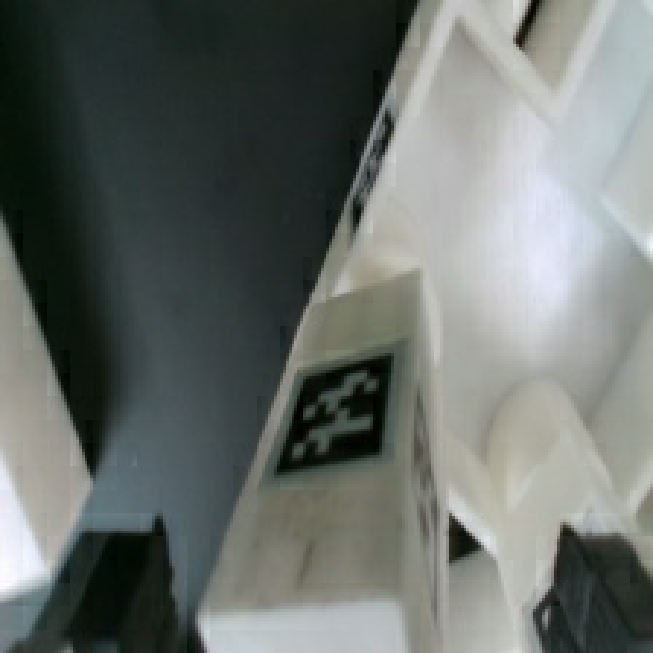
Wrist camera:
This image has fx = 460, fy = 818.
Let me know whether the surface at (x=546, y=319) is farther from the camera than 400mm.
no
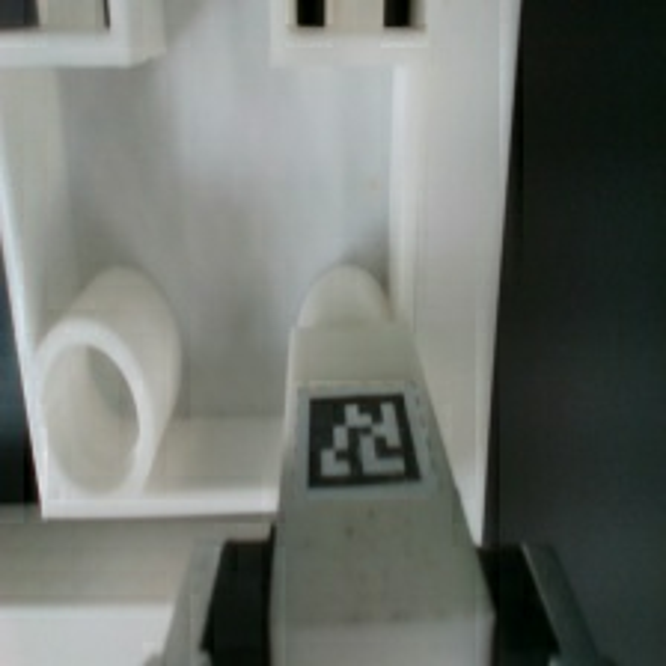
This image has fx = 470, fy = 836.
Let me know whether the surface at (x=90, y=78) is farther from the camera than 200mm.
no
